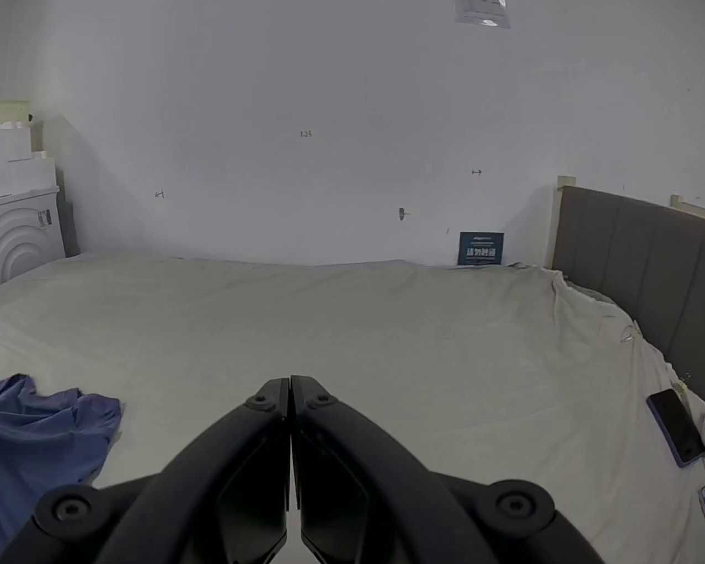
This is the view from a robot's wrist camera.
From this vantage point, how far off is pixel (79, 437)? Reply in plain English. The z-distance from the camera to pixel (79, 437) is 30.0cm.
From this vantage point, how far off is pixel (252, 223)? Reply in plain English. The z-distance from the camera to pixel (252, 223) is 113.1cm.
From this vantage point, how far off is pixel (545, 57)? Reply in plain English. The z-distance from the camera to pixel (545, 57) is 84.6cm.
From this vantage point, how far off is pixel (101, 67)? Reply in plain English. The z-distance from the camera to pixel (101, 67) is 87.9cm.
From this vantage point, how far off is pixel (412, 210)? Reply in plain English. The z-distance from the camera to pixel (412, 210) is 109.0cm.
From this vantage point, how far off is pixel (36, 194)? Reply in plain English. The z-distance from the camera to pixel (36, 194) is 86.4cm.
